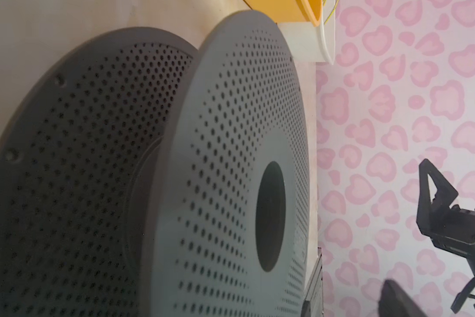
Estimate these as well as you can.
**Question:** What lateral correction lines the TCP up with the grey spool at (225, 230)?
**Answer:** left: 1.7 cm

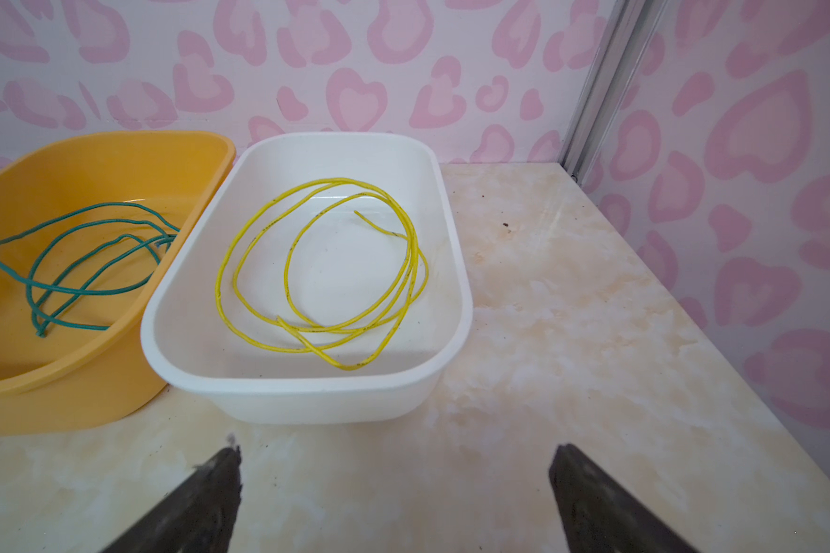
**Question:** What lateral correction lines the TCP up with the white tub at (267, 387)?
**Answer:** left: 5.1 cm

